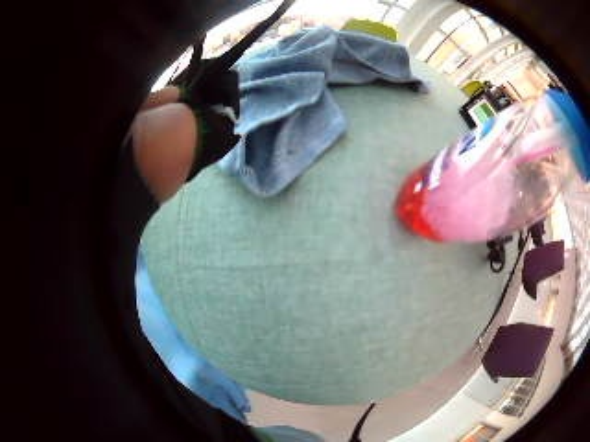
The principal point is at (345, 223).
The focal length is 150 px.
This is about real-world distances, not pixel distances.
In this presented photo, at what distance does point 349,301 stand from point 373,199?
103mm

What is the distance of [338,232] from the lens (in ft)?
0.464

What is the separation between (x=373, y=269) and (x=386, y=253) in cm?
2.1

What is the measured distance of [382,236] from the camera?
0.147m

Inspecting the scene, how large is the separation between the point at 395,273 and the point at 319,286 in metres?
0.075

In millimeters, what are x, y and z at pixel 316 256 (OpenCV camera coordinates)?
(-27, 31, 134)

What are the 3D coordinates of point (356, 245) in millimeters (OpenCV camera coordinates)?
(10, 22, 141)

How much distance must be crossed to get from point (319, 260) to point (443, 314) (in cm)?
16.3

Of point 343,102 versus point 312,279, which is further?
point 343,102

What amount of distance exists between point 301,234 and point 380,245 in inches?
3.01

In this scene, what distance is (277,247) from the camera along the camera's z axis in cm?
13.0

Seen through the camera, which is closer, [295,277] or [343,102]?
[295,277]

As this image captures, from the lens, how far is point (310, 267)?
5.16 inches

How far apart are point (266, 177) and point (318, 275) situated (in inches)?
4.21

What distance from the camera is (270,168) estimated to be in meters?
0.134

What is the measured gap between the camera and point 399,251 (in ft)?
0.480

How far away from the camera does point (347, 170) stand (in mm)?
156

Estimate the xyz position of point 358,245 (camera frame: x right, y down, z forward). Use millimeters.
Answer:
(12, 22, 142)

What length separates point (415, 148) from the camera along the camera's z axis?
18.1cm

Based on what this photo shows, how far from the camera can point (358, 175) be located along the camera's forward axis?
0.513 ft
